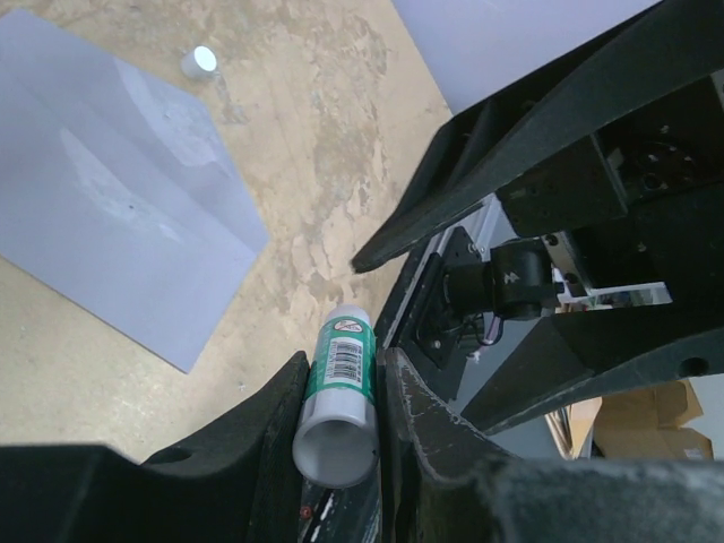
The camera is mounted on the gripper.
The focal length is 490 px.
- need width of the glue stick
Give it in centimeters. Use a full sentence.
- For the glue stick, the width is 1.7 centimeters.
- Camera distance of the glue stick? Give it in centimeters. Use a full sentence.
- Seen from the camera, the glue stick lies at a depth of 10.6 centimeters.
